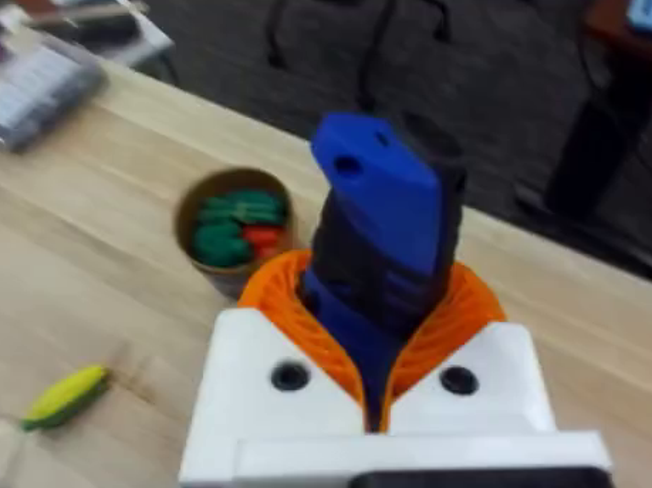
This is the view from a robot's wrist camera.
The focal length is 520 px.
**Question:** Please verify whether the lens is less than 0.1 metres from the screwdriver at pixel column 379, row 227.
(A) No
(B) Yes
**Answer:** (A)

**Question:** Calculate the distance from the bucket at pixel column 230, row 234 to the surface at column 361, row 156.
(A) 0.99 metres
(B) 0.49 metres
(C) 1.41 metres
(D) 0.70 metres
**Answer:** (B)

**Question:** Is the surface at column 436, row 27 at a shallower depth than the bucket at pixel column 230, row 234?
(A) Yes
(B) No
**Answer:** (B)

